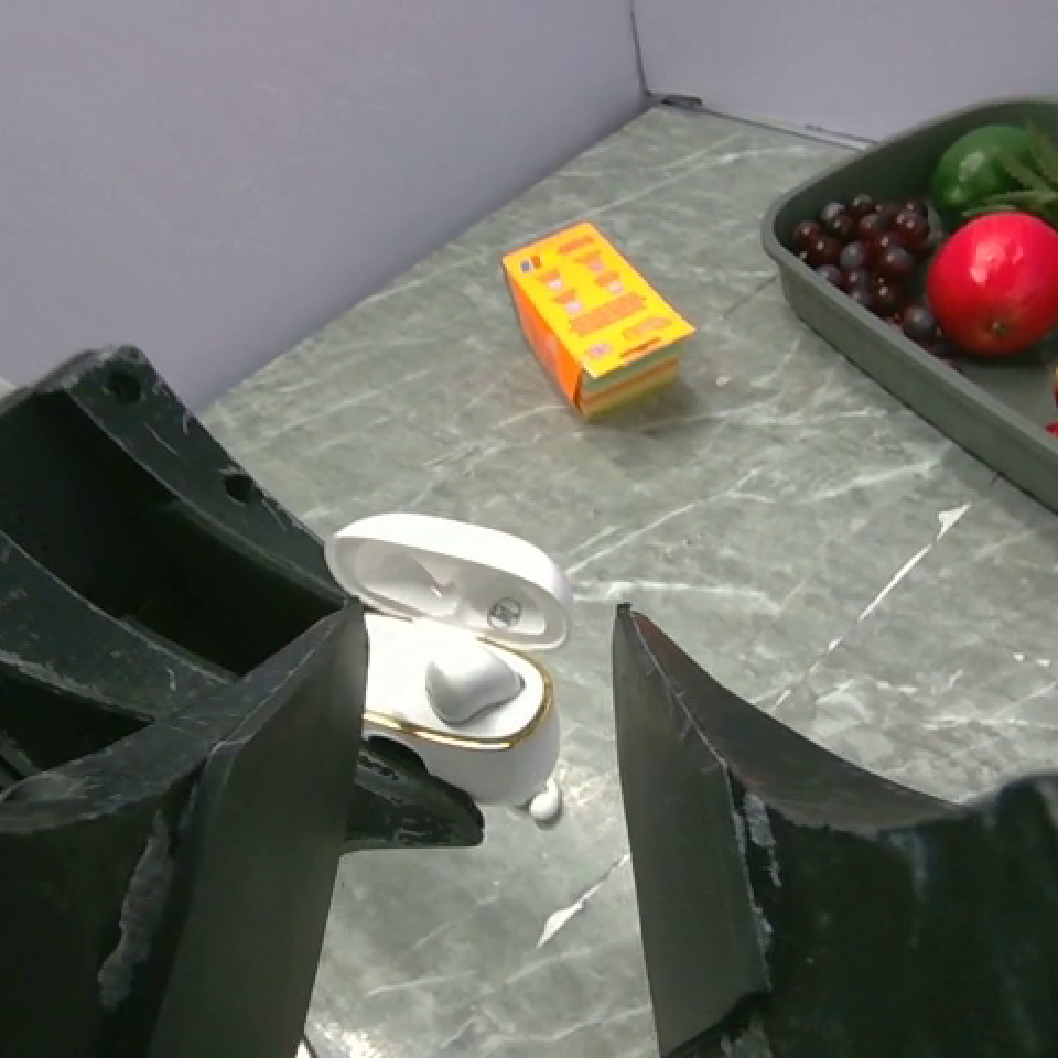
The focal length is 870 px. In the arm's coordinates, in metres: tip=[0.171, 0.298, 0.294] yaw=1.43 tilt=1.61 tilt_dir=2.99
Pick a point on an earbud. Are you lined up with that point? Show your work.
Earbud: at (468, 682)
Where the gripper would land, going straight down: (505, 671)
Gap right in the picture ≈ -0.006 m
Gap up in the picture ≈ -0.003 m
Picture right, in the arm's axes = (cos(yaw), sin(yaw)) = (cos(1.43), sin(1.43)) = (0.140, 0.990)
Picture up, in the arm's axes = (-sin(yaw), cos(yaw)) = (-0.990, 0.140)
Move = gap right × picture right + gap up × picture up = -0.006 × (0.140, 0.990) + (-0.003) × (-0.990, 0.140) = (0.002, -0.006) m
Goal = tip + move = (0.171, 0.298) + (0.002, -0.006) = (0.173, 0.292) m
Distance to move = √(0.002² + (-0.006)²) = 0.006 m
Lined up (within 0.02 m)? 0.006 < 0.02, so yes
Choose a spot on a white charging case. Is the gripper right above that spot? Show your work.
White charging case: at (435, 578)
Where the gripper would land, going straight down: (505, 671)
Gap right in the picture ≈ -0.013 m
Gap up in the picture ≈ 0.021 m
Picture right, in the arm's axes = (cos(yaw), sin(yaw)) = (cos(1.43), sin(1.43)) = (0.140, 0.990)
Picture up, in the arm's axes = (-sin(yaw), cos(yaw)) = (-0.990, 0.140)
Move = gap right × picture right + gap up × picture up = -0.013 × (0.140, 0.990) + 0.021 × (-0.990, 0.140) = (-0.023, -0.010) m
Goal = tip + move = (0.171, 0.298) + (-0.023, -0.010) = (0.148, 0.288) m
Distance to move = √((-0.023)² + (-0.010)²) = 0.025 m
Lined up (within 0.02 m)? 0.025 ≥ 0.02, so no
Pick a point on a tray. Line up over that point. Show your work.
Tray: at (992, 406)
Where the gripper would land, going straight down: (505, 671)
Gap right in the picture ≈ 0.198 m
Gap up in the picture ≈ 0.256 m
Picture right, in the arm's axes = (cos(yaw), sin(yaw)) = (cos(1.43), sin(1.43)) = (0.140, 0.990)
Picture up, in the arm's axes = (-sin(yaw), cos(yaw)) = (-0.990, 0.140)
Move = gap right × picture right + gap up × picture up = 0.198 × (0.140, 0.990) + 0.256 × (-0.990, 0.140) = (-0.226, 0.232) m
Goal = tip + move = (0.171, 0.298) + (-0.226, 0.232) = (-0.055, 0.530) m
Distance to move = √((-0.226)² + 0.232²) = 0.324 m
Lined up before the move (within 0.02 m)? 0.324 ≥ 0.02, so no
